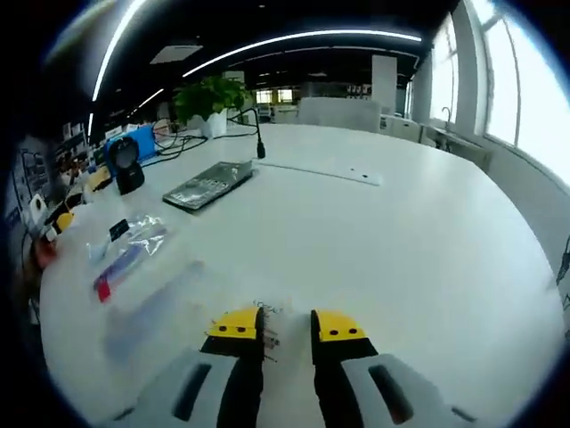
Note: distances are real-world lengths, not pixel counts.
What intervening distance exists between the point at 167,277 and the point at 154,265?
30 mm

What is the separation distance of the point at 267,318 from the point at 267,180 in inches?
9.13

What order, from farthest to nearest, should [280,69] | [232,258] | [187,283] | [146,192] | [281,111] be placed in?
[280,69]
[281,111]
[146,192]
[232,258]
[187,283]

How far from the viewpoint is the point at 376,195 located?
25.9 centimetres

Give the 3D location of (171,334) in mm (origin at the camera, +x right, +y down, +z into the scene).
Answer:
(-95, 87, 100)

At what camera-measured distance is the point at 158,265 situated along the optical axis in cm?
15.6

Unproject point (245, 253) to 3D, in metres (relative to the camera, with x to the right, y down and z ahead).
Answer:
(-0.048, 0.031, 0.173)

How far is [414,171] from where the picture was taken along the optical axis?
35.5cm

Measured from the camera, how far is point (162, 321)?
108mm

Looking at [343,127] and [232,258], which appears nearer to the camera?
[232,258]

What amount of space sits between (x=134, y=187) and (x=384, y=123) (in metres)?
3.099

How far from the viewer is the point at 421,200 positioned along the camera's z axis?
0.821ft

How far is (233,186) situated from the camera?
11.46 inches

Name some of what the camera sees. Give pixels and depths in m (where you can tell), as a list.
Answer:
- potted plant (212, 98): 0.613 m
- flat dark tray (210, 185): 0.280 m
- white table (383, 241): 0.182 m
- colourful sheet pack (126, 253)
- stand (129, 167)
- blue box (146, 141): 0.540 m

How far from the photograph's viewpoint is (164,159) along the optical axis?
0.536m

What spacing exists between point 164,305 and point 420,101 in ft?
17.087

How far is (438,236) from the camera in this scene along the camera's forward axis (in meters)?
0.180

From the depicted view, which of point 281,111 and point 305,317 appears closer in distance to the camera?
point 305,317
